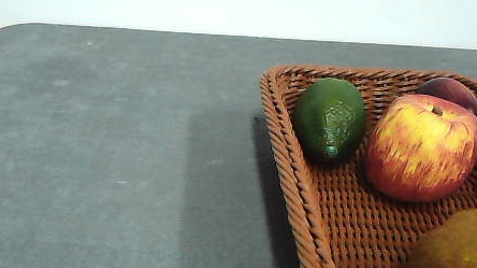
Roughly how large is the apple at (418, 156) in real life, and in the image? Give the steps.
Physical size ≈ 7.5 cm
Endpoints: (403, 200), (440, 98)
Size in pixels = √((440 − 403)² + (200 − 98)²) = 109 px
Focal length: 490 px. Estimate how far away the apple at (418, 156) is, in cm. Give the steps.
Depth = focal length × physical size / size in pixels = 490 × 7.5 / 109 = 33.7 cm
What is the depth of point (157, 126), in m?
0.45
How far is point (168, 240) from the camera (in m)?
0.32
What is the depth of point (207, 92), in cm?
52.5
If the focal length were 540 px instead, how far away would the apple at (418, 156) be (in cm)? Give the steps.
Depth = focal length × physical size / size in pixels = 540 × 7.5 / 109 = 37.2 cm
